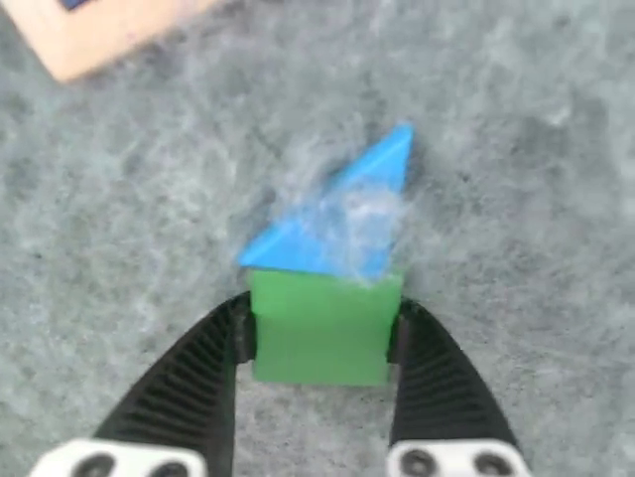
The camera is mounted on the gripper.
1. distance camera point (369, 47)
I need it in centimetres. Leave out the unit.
9.0
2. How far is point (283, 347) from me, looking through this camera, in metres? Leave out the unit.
0.113
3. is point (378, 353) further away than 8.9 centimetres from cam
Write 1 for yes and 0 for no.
1
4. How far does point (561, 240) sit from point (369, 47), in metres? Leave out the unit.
0.066
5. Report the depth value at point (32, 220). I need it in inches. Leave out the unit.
4.2
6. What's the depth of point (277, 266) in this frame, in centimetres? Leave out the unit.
10.3
